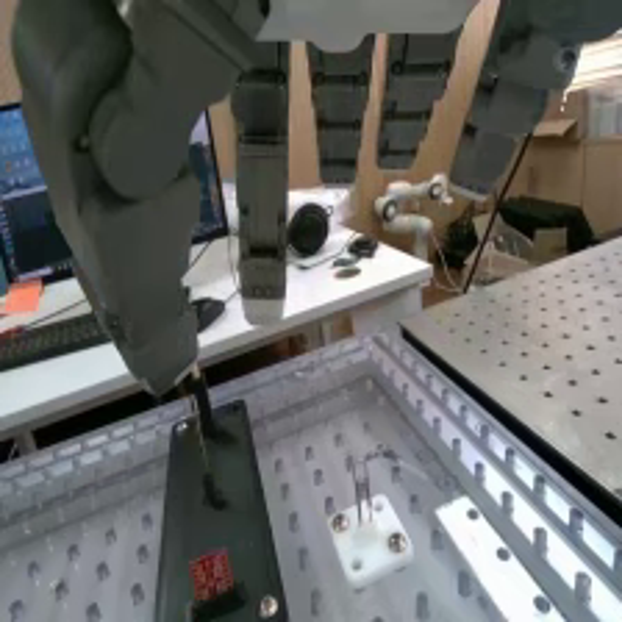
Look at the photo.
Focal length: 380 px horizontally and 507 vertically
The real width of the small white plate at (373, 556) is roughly 0.04 m.
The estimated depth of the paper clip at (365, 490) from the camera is 0.26 m.
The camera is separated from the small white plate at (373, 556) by 0.21 m.
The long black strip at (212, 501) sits 0.26 m from the camera.
